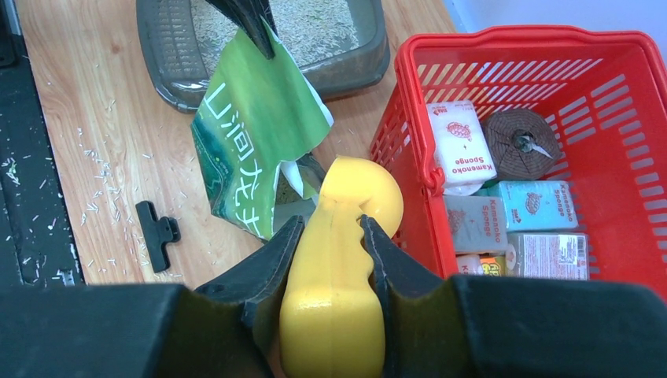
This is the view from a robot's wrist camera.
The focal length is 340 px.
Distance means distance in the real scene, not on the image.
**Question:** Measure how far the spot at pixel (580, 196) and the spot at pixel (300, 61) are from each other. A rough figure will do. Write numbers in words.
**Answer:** Forty-seven centimetres.

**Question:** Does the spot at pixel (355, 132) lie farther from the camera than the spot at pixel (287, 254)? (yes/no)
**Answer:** Yes.

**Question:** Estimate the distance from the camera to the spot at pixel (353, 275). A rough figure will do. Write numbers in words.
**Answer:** Nine centimetres.

